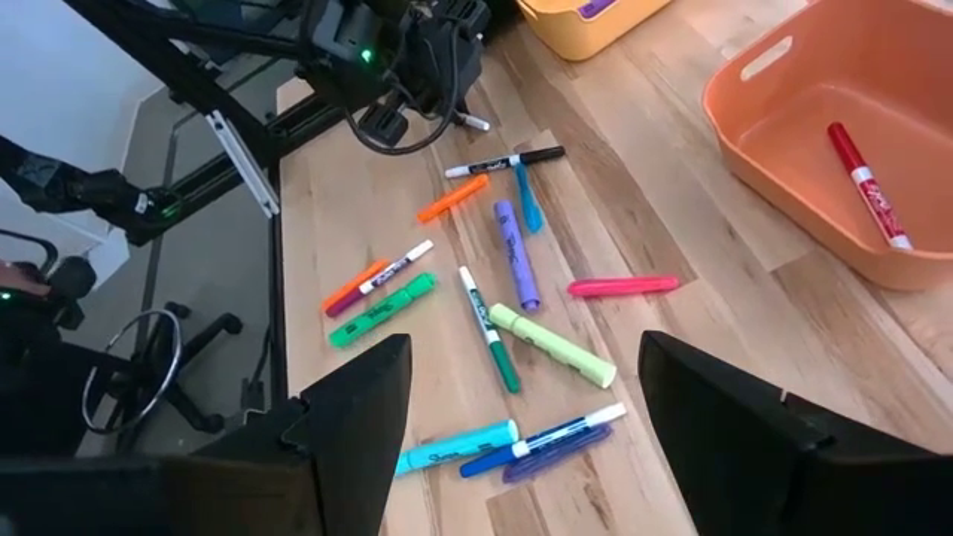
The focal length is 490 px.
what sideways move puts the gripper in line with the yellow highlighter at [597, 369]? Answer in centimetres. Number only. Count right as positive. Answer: 7.2
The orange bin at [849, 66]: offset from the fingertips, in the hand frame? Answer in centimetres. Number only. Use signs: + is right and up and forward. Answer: [27.7, 7.2, 31.7]
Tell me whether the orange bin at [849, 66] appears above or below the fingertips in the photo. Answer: Above
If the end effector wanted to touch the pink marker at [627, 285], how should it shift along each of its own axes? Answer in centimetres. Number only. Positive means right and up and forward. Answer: [10.2, -9.3, 26.3]
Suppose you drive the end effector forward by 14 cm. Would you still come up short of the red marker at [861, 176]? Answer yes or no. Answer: Yes
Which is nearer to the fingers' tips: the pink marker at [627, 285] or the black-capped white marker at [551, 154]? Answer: pink marker
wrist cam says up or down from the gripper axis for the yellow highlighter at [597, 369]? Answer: down
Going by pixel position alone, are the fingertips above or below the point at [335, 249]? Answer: Below
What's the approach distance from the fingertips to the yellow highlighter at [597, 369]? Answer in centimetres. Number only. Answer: 21.6
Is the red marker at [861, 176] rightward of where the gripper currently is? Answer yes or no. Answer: Yes
